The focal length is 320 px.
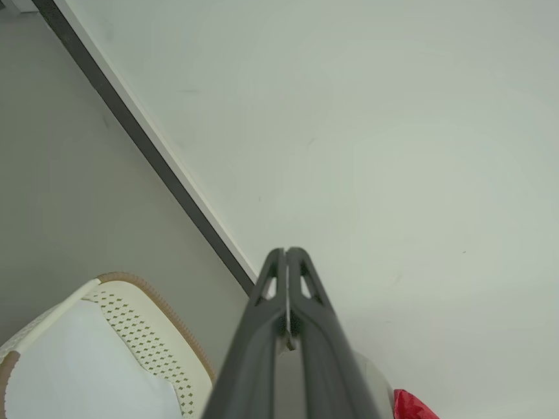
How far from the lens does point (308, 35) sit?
1.961ft

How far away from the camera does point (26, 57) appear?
0.580 metres

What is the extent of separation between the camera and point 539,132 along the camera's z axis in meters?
0.607

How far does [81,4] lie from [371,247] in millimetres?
819

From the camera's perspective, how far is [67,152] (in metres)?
0.585

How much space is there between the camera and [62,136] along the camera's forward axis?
588 millimetres

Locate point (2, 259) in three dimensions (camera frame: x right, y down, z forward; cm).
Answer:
(-38.5, 6.9, 42.4)

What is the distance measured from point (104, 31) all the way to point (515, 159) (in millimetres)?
875

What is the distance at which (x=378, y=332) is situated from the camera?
94.5 cm

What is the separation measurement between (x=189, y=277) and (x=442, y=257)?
2.069 ft

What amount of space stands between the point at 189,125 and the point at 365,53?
39.2cm

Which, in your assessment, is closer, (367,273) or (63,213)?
(63,213)

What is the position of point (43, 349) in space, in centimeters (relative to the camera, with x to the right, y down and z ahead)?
(-29.4, 17.4, 37.3)

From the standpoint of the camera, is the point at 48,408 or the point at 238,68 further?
the point at 238,68

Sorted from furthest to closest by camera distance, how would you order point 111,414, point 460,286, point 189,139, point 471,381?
point 471,381, point 460,286, point 189,139, point 111,414

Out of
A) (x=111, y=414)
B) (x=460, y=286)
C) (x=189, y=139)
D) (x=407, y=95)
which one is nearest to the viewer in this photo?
(x=111, y=414)

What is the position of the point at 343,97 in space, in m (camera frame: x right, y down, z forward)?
(0.129, -0.221, 0.640)

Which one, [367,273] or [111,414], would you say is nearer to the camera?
[111,414]

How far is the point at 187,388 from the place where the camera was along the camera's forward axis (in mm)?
502

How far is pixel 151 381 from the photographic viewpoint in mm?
500

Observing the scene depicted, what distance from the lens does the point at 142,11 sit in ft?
2.038

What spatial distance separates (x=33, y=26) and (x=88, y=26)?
10.0 cm

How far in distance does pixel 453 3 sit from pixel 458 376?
1.042 meters
